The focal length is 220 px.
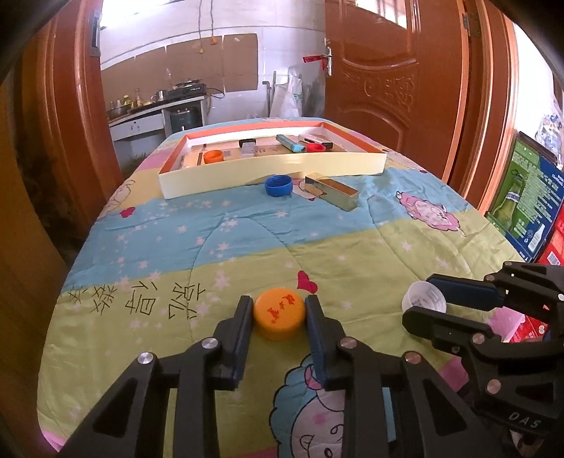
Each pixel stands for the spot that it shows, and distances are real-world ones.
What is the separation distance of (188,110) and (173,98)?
194 millimetres

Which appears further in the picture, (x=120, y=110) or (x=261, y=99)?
(x=261, y=99)

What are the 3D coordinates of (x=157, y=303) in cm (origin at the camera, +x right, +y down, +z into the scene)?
(-8.2, 3.8, 12.6)

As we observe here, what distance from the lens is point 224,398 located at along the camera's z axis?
0.086 metres

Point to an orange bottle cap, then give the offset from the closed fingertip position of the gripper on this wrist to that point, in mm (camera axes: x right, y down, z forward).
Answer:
(279,313), offset (0, 1, -20)

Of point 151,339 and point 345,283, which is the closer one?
point 151,339

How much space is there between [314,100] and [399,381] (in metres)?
1.915

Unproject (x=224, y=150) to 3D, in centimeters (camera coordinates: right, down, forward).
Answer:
(-9.5, -16.3, 33.5)

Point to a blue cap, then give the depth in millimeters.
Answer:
[279, 185], 238 millimeters

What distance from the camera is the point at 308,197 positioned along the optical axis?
22.5 cm

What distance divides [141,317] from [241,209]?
0.443 feet

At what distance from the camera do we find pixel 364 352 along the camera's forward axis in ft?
0.233

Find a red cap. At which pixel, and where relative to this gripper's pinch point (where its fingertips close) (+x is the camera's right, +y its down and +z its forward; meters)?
[314, 147], offset (0.058, -0.197, 0.196)

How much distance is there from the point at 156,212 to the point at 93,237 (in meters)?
0.086

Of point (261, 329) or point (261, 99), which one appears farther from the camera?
point (261, 99)

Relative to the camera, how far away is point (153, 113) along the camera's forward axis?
1258mm

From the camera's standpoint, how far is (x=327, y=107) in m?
1.026

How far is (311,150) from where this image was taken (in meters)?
0.312

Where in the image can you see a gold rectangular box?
[331,192]

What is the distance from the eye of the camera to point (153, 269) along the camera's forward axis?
148 millimetres

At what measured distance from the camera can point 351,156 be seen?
0.251 m
